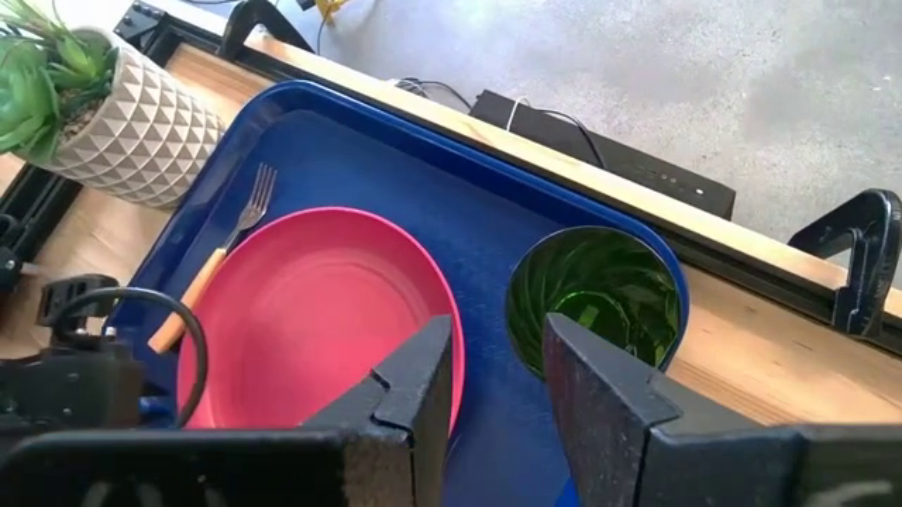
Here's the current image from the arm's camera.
### Which way, and how far, should the hand shift sideways to be centered on the fork?
[A] left: 11 inches [B] right: 11 inches
[A] left: 11 inches

### up or down in the picture so the gripper points at the fork
[A] down [B] up
[A] down

### camera to the fork distance pls
[A] 5 inches [B] 10 inches [C] 17 inches
[C] 17 inches

